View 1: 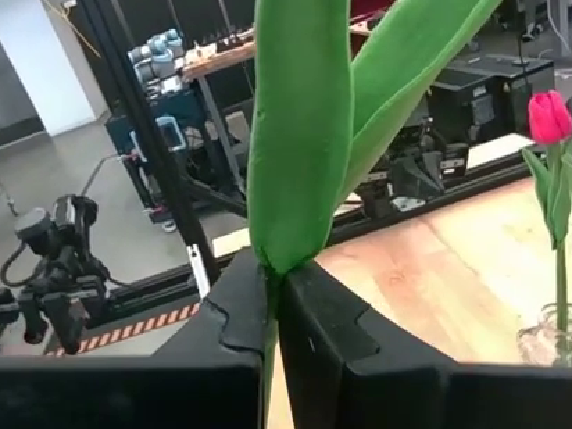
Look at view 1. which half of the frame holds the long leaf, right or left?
right

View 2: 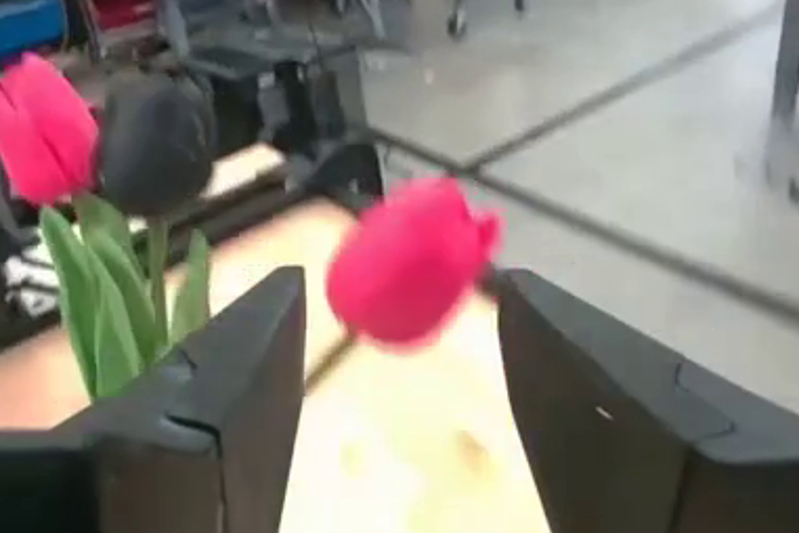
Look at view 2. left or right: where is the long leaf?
left

